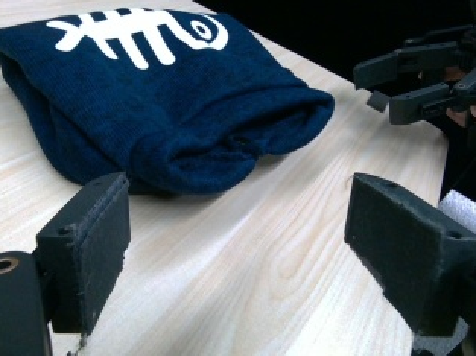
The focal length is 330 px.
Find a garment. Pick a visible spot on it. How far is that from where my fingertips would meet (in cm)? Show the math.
Where the fingertips would meet: at (238, 195), depth ≈ 11.4 cm
Garment: at (161, 101), depth ≈ 21.4 cm
Forward = object depth - fingertip depth = 21.4 - 11.4 = 10.0 cm
Right of the fingertips ≈ -4.1 cm
Down from the fingertips ≈ -5.4 cm
Distance = √(forward² + right² + down²) = √(10.0² + (-4.1)² + (-5.4)²) = 12.1 cm
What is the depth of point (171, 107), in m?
0.212
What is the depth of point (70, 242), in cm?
6.5
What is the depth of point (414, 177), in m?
0.282
